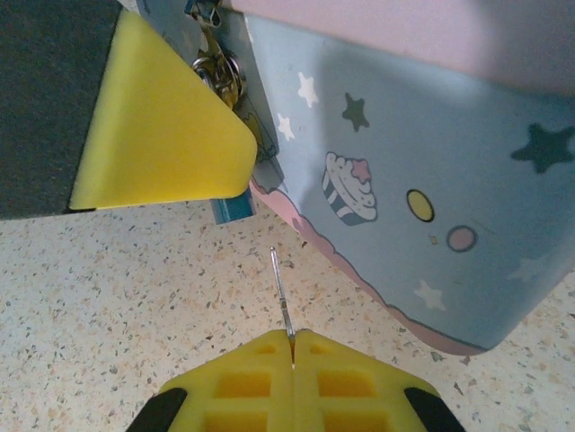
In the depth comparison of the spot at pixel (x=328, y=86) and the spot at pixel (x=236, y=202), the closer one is the spot at pixel (x=328, y=86).
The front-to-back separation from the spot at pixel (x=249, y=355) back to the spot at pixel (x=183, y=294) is 0.094 m.
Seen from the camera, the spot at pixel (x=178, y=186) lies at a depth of 0.071 m.
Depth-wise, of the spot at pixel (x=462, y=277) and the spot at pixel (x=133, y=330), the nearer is the spot at pixel (x=462, y=277).
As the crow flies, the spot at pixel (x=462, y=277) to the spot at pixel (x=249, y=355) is 0.047 m.
